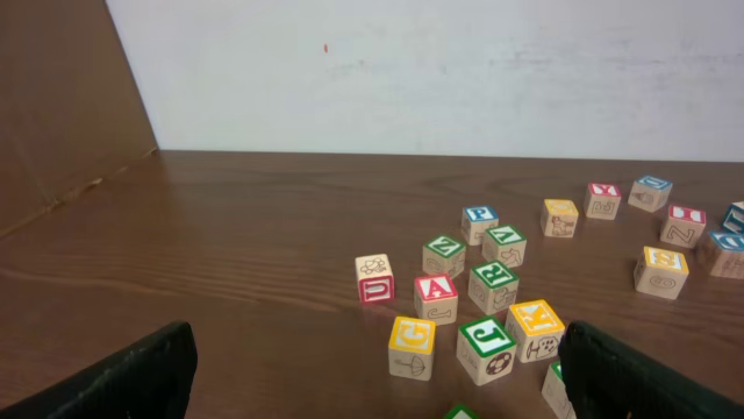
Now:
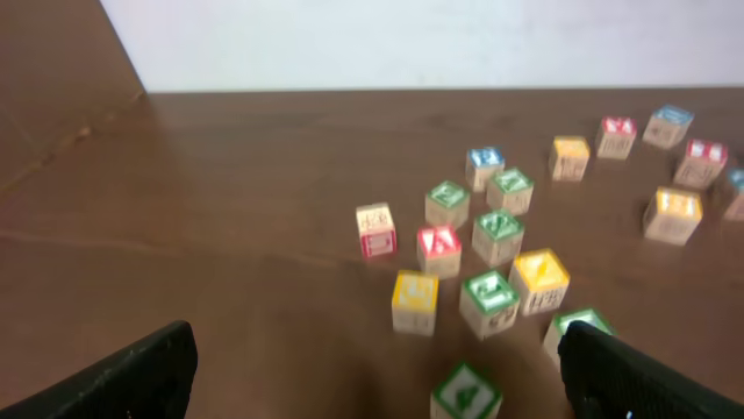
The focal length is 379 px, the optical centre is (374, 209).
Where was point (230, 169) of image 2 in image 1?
[234, 219]
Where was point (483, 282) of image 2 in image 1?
[479, 326]
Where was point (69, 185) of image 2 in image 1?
[74, 229]
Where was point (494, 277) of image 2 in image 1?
[491, 322]
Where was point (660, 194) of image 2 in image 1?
[648, 249]
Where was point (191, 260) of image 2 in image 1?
[188, 301]
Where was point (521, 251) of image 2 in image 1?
[516, 302]
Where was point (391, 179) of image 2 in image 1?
[389, 232]
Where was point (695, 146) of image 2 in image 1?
[677, 208]
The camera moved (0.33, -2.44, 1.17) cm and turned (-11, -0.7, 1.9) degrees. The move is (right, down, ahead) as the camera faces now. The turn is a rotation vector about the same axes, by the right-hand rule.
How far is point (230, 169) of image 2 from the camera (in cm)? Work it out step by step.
Match in image 1: (234, 219)
Lens distortion: small
Without the rotation = (234, 219) rotated by (11, 0.7, -1.9) degrees = (237, 150)
Disparity in y = 150 - 169 = -19 px
Pixels from centre = 150 - 209 = -59 px
Depth = (focal length * move down - pixels from centre * move ahead) / disparity = (379 * (-2.44) - (-59) * 1.17) / (-19) = (-924.76 - (-69.03)) / (-19) = -855.73 / (-19) = 45.0 cm
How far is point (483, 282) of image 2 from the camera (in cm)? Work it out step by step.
Match in image 1: (479, 326)
Lens distortion: small
Without the rotation = (479, 326) rotated by (11, 0.7, -1.9) degrees = (482, 247)
Disparity in y = 247 - 282 = -35 px
Pixels from centre = 247 - 209 = 38 px
Depth = (focal length * move down - pixels from centre * move ahead) / disparity = (379 * (-2.44) - 38 * 1.17) / (-35) = (-924.76 - 44.46) / (-35) = -969.22 / (-35) = 27.7 cm
